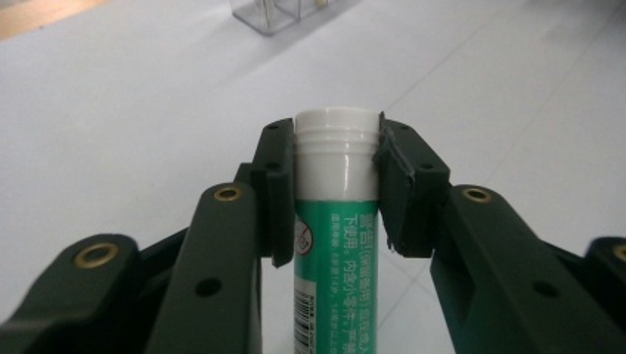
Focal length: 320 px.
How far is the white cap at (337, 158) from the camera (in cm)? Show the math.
Actual span ≈ 2.7 cm
Endpoints: (337, 108), (337, 199)
Apparent span = 199 - 108 = 91 px
Depth = focal length * actual span / apparent span = 320 * 2.7 / 91 = 9.5 cm
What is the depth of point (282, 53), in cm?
29.4
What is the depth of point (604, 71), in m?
0.299
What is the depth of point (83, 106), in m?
0.249
